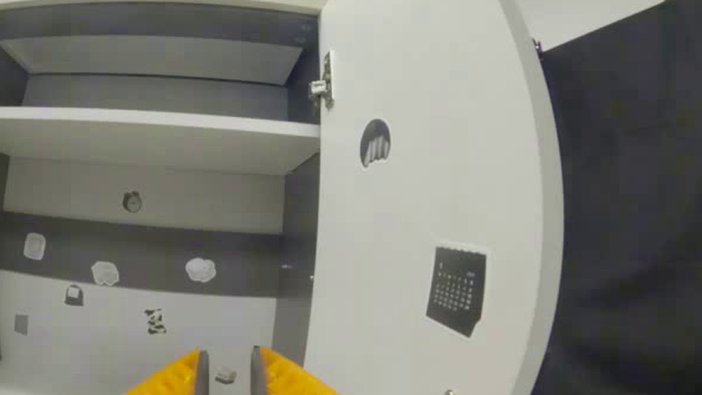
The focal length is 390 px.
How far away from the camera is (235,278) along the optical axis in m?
0.586

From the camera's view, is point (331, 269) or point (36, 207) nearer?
point (331, 269)

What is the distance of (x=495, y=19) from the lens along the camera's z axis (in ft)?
0.481

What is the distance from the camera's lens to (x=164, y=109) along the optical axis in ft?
1.837

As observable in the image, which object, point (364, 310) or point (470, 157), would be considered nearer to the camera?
point (470, 157)

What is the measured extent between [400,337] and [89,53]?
580mm

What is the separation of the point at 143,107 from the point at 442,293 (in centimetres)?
58.1

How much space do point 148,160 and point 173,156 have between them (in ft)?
0.211

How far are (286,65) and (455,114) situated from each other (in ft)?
1.437

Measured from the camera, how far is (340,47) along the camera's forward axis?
33.4cm

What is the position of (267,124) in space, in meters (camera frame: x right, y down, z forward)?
(-0.083, -0.085, 0.373)

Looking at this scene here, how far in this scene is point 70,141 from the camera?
1.239 ft

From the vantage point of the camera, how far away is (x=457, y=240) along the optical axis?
17.1 centimetres

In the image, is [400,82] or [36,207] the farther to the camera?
[36,207]

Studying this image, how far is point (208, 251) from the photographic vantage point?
57.5 centimetres

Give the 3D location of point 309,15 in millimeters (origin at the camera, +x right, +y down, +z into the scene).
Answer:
(-34, -239, 395)

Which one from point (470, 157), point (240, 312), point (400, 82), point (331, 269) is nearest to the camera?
point (470, 157)

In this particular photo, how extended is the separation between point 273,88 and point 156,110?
0.212 metres

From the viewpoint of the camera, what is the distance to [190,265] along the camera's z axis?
56.0 centimetres

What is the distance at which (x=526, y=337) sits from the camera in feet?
0.397

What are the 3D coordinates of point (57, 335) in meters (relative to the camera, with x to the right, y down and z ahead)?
(-0.467, 0.277, 0.450)

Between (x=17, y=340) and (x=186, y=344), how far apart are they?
1.033 ft

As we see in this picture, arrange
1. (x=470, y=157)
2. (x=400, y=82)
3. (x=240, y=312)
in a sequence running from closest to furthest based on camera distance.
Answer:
(x=470, y=157) → (x=400, y=82) → (x=240, y=312)
